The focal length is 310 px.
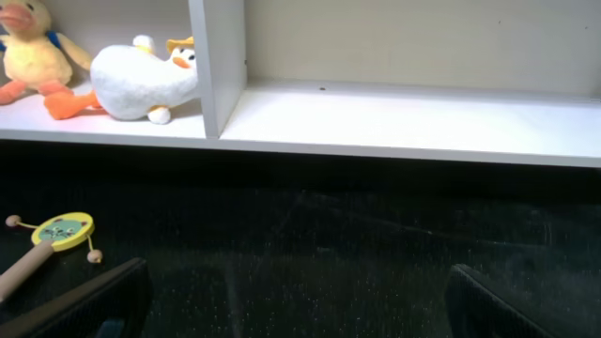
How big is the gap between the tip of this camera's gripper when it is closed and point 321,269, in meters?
0.204

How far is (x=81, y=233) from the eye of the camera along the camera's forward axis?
0.983ft

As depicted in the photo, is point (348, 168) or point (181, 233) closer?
point (181, 233)

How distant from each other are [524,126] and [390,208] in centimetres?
18.9

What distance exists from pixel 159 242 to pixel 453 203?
0.344 metres

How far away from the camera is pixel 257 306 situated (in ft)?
0.847

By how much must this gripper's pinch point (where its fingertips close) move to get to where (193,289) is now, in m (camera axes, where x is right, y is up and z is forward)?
(-0.092, -0.073, 0.169)

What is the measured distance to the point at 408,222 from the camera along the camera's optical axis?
35.1cm

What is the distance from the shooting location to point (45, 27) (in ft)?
1.233

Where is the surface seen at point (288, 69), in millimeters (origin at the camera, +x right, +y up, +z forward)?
(-15, 155, 467)

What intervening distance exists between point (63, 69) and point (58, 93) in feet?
0.223

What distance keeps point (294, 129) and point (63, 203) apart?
28.6cm

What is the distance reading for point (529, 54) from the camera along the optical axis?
44.2cm

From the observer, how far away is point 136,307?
8.8 cm

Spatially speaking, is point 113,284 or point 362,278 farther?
point 362,278

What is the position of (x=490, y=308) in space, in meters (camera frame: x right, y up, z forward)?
(0.048, -0.034, 0.076)

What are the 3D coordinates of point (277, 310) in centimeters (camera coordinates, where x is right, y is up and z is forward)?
(-1.8, -11.5, 25.6)

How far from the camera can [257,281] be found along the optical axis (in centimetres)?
28.0

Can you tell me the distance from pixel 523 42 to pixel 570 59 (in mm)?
78

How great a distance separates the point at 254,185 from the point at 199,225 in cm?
9.1

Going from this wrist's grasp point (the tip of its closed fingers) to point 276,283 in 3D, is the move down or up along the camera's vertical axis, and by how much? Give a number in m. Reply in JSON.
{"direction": "down", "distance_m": 0.070}

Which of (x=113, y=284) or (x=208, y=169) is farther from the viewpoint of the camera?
(x=208, y=169)

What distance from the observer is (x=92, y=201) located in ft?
1.194

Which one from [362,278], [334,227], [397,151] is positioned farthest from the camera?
[334,227]

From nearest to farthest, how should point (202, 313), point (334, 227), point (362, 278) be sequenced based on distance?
1. point (202, 313)
2. point (362, 278)
3. point (334, 227)

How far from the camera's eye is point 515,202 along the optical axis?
1.264 ft

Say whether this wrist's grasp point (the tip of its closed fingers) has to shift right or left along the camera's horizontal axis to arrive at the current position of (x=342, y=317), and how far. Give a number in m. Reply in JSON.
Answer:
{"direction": "right", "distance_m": 0.035}
